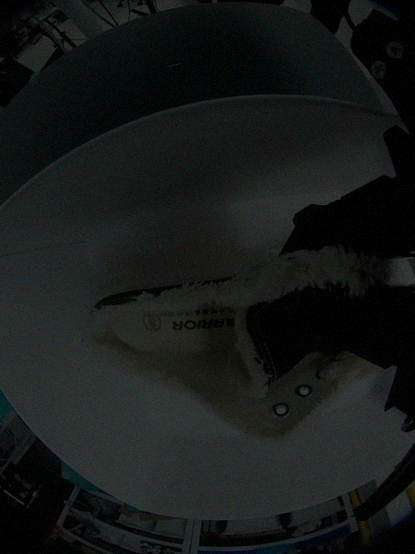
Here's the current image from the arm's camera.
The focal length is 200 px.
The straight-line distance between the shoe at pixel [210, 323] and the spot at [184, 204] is 4.0 inches.
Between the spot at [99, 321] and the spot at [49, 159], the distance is 8.4 inches.
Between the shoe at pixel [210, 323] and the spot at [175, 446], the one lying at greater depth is the spot at [175, 446].
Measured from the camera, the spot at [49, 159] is 6.2 inches away.
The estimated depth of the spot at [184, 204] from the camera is 6.5 inches.
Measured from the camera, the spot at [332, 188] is 5.9 inches away.
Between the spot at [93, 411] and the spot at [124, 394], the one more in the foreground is the spot at [93, 411].
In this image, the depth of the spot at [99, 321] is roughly 4.2 inches.
